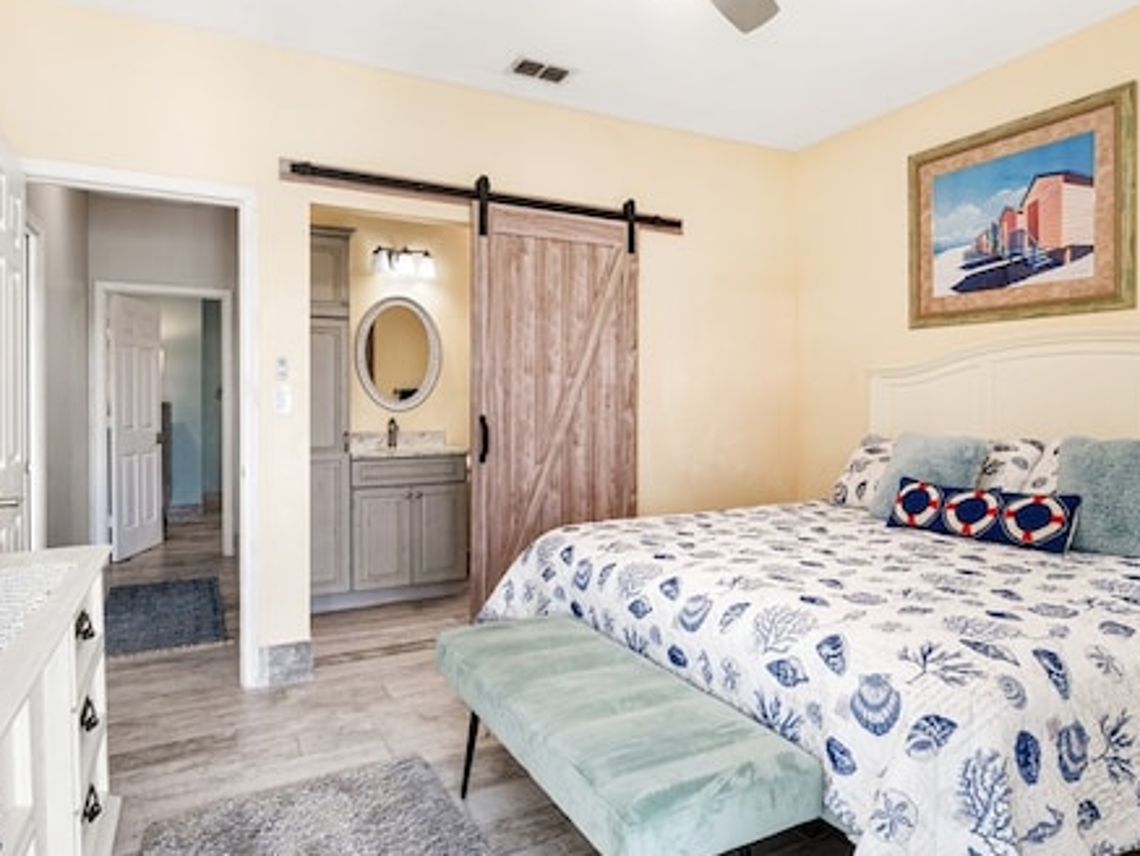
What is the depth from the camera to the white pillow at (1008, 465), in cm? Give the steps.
Edge pixels: (979, 485), (1045, 443)
Actual size across the line of sight ≈ 31.7 cm
Apparent size = √((1045 − 979)² + (485 − 443)²) = 78 px
Focal length ≈ 750 px
Depth = focal length × actual size / apparent size = 750 × 31.7 / 78 = 304.8 cm
